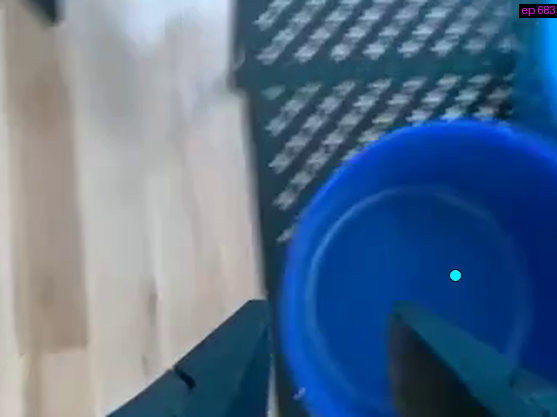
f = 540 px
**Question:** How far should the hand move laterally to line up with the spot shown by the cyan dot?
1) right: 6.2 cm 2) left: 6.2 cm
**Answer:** 1)

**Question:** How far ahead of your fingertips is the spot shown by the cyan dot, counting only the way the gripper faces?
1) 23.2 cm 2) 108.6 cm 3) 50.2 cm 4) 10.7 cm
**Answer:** 4)

